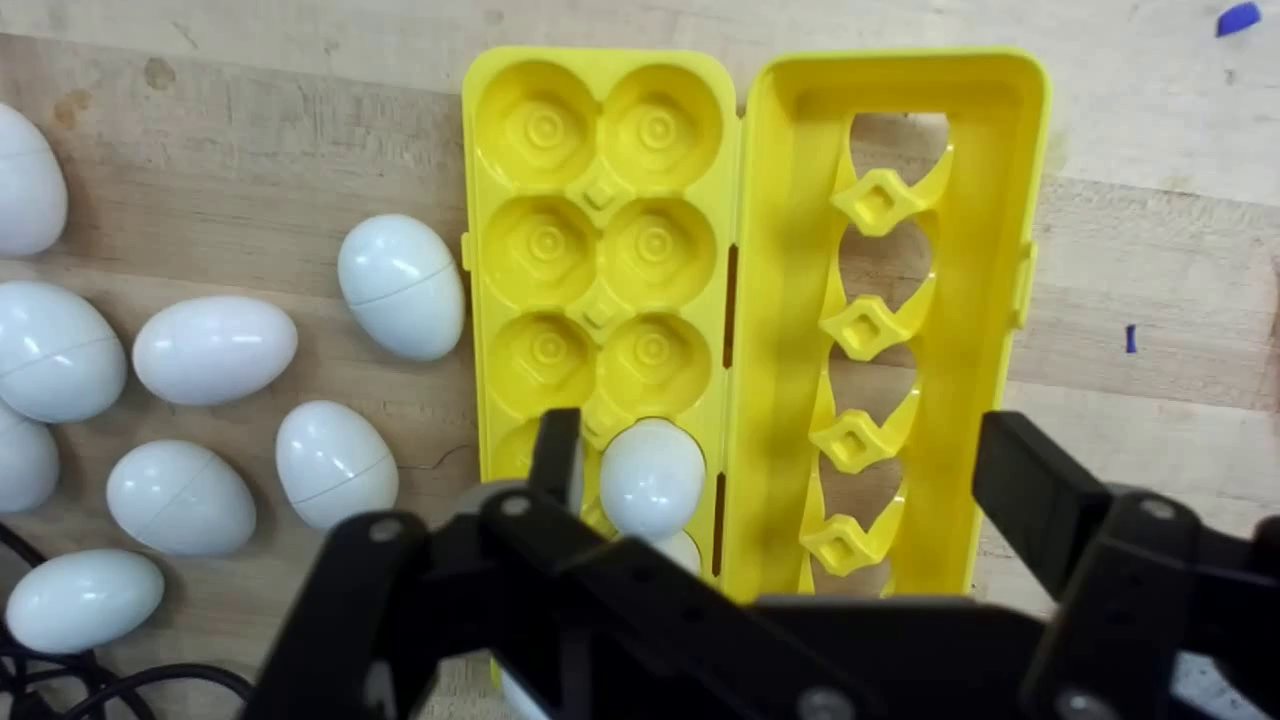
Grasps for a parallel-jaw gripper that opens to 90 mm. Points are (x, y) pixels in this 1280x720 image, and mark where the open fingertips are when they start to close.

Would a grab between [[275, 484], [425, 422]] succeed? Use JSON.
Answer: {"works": true}

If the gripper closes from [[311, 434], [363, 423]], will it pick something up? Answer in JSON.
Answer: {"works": false, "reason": "too_narrow"}

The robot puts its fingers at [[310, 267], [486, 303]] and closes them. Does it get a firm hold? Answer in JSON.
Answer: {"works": false, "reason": "blocked"}

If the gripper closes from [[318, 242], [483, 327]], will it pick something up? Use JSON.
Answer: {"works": false, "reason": "blocked"}

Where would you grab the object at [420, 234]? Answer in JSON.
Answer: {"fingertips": [[383, 192], [439, 369]]}

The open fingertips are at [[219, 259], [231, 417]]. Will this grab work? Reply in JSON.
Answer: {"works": true}

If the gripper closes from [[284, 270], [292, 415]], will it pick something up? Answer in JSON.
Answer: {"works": false, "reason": "slips"}

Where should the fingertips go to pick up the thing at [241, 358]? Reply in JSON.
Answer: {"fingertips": [[231, 266], [242, 412]]}

